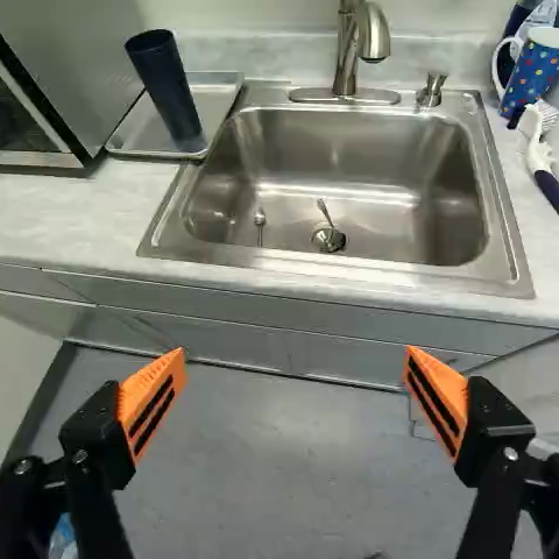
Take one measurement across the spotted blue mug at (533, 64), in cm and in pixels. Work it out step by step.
Physical size ≈ 11.3 cm
Edge pixels: (519, 38), (548, 90)
Size in pixels = √((548 - 519)² + (90 - 38)²) = 60 px
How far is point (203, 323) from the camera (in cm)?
65.3
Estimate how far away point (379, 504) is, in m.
1.009
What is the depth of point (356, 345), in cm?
64.6
